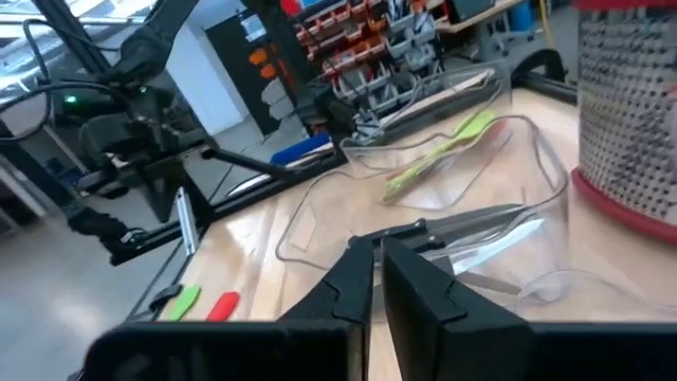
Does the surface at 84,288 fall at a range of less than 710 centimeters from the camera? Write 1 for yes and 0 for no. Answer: 1
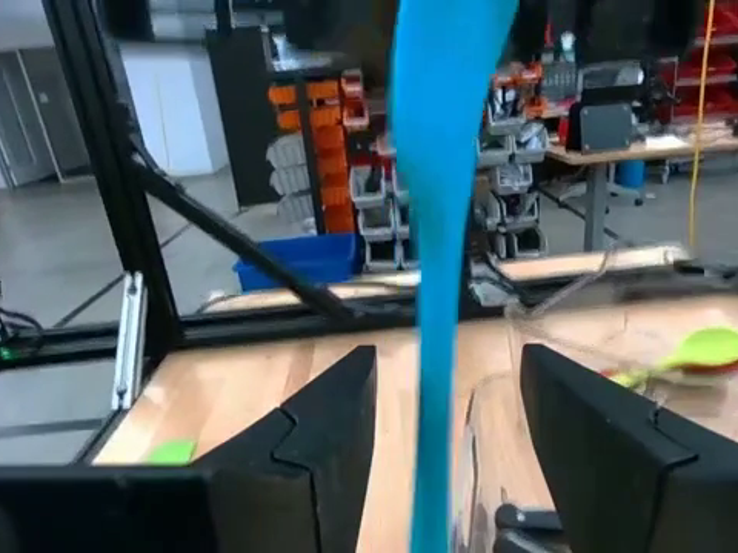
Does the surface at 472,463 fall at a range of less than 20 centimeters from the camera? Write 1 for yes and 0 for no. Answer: 0
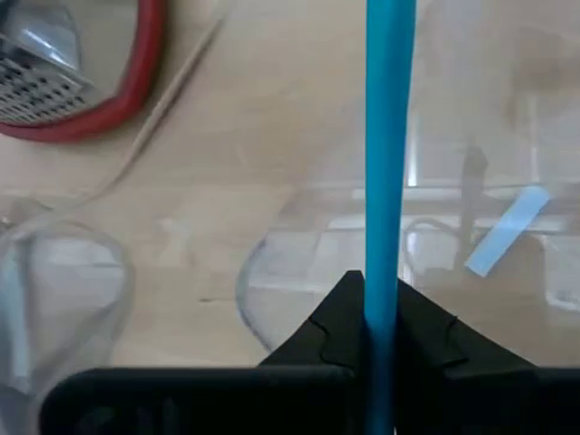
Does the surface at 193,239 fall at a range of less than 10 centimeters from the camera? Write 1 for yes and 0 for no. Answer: 0
